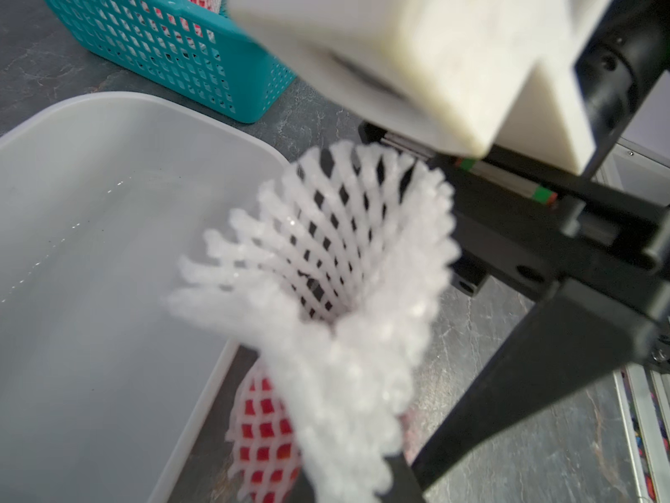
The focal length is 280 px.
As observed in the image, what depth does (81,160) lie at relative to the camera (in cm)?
19.4

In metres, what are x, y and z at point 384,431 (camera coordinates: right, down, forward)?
(0.013, 0.043, 0.072)

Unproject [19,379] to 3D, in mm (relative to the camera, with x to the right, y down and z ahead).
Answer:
(-177, 67, 168)

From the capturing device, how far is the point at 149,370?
0.597 feet

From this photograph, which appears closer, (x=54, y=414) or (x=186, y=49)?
(x=54, y=414)

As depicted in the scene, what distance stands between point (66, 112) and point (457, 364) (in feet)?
1.038

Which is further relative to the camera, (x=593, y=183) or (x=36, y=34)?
(x=36, y=34)

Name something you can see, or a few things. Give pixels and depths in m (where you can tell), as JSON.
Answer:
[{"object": "white tray", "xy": [72, 261], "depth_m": 0.200}, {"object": "white foam net", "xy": [347, 270]}]

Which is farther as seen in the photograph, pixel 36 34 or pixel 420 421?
pixel 36 34

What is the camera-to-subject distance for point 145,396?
17.6 centimetres

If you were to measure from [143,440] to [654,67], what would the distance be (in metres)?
0.272

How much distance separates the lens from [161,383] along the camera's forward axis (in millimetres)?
180

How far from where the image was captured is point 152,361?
0.185m

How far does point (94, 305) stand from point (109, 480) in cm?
9.5

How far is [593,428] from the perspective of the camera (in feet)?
0.742

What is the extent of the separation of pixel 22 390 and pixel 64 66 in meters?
0.282

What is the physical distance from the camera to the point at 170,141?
0.218 meters

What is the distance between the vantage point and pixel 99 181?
0.691 feet
